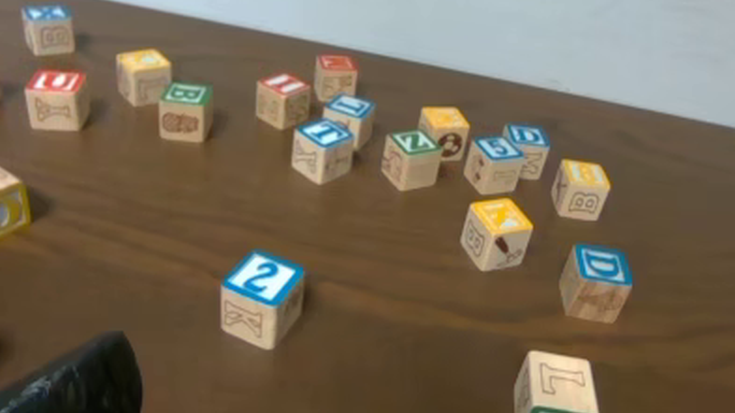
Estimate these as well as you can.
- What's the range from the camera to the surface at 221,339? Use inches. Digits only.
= 12.1
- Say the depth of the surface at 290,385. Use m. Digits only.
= 0.290
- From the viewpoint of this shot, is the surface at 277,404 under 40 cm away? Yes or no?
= Yes
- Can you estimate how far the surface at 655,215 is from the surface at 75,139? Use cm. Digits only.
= 41.4
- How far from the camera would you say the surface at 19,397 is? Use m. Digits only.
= 0.078
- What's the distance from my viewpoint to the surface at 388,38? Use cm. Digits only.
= 59.5
